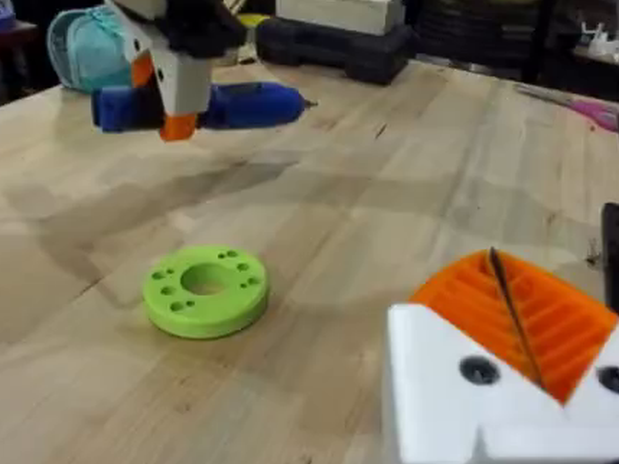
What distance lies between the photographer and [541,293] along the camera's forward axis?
0.451 ft

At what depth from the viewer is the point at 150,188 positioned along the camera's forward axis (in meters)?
0.539

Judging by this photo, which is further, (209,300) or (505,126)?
(505,126)

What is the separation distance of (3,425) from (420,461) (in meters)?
0.307

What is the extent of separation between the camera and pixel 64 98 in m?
0.705

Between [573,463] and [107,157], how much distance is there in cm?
57.6

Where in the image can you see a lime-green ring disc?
[205, 290]

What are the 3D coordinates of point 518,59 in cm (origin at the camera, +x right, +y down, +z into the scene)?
(64.1, -52.9, 155.9)

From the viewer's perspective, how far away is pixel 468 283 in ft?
0.470

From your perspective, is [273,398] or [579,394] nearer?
[579,394]

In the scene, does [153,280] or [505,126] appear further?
[505,126]

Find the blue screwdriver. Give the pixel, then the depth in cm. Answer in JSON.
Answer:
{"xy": [231, 105], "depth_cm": 50.7}

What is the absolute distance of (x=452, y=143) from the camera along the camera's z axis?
2.176 ft

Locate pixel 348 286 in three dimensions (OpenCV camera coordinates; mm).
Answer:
(32, 44, 429)

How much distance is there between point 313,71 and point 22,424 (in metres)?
0.670

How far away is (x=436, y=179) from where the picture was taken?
0.582 m

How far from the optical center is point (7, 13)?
4.274ft

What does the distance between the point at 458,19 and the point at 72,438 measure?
1655mm

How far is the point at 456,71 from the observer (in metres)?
0.900
